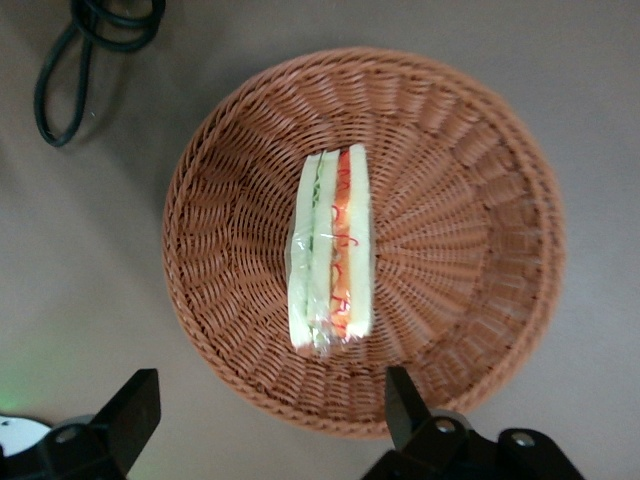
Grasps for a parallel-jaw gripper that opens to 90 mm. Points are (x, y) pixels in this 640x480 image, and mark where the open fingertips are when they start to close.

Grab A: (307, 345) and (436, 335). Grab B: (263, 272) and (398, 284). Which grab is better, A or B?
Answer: B

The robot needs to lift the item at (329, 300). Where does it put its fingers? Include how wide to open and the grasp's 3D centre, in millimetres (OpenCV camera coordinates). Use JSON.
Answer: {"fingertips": [[262, 276], [398, 278]], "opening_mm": 86, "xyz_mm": [4, 21, 244]}

